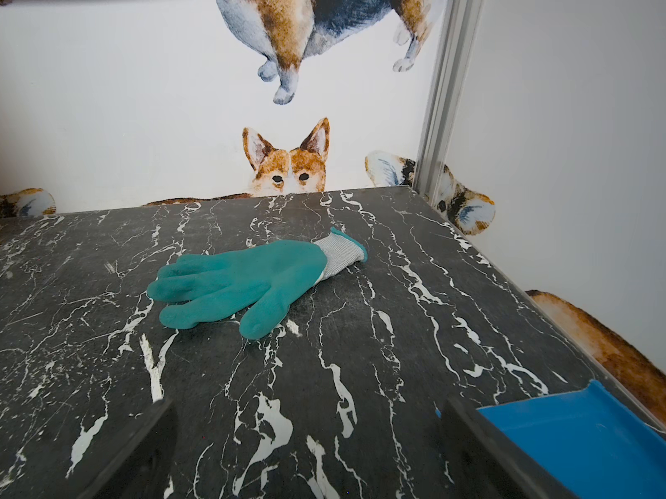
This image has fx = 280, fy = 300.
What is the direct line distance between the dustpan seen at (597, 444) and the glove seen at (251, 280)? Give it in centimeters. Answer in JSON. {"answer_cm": 28.2}
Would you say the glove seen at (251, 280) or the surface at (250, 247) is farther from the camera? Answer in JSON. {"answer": "surface at (250, 247)"}
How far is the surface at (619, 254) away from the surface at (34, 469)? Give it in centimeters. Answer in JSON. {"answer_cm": 48.7}
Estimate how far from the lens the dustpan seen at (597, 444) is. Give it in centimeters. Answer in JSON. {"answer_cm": 19.5}
